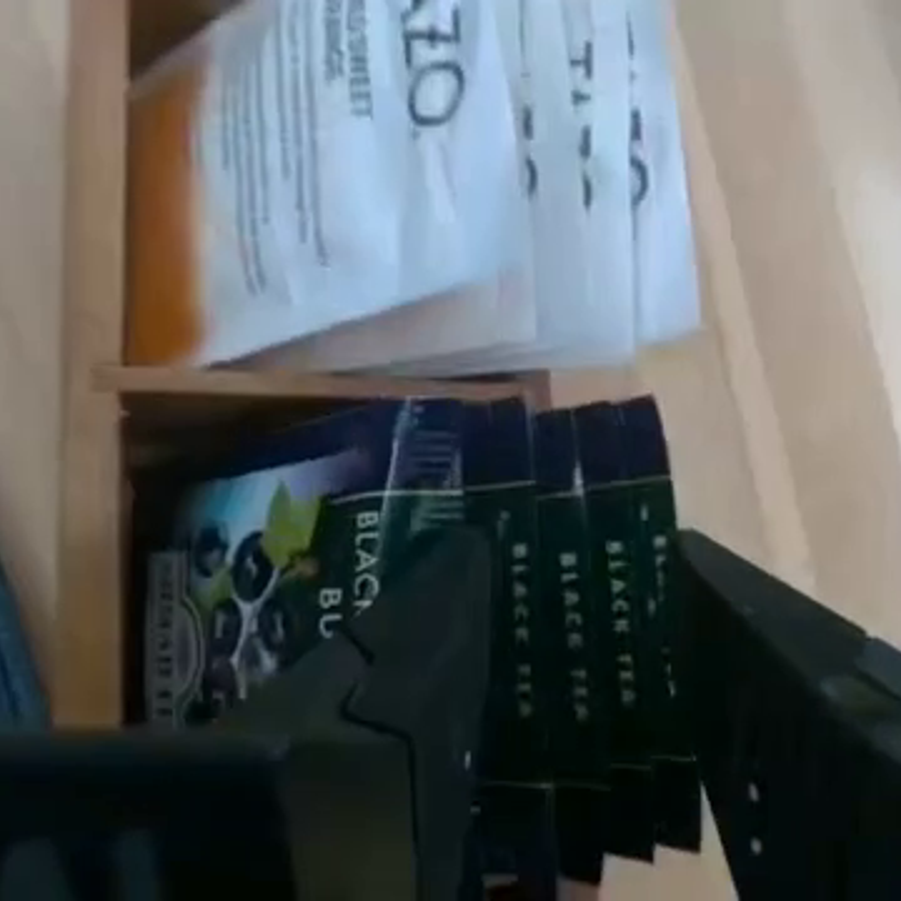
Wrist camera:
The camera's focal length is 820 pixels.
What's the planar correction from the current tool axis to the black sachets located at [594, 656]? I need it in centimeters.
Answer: 0.4 right, then 1.2 down
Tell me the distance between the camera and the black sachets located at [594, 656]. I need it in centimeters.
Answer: 11.4
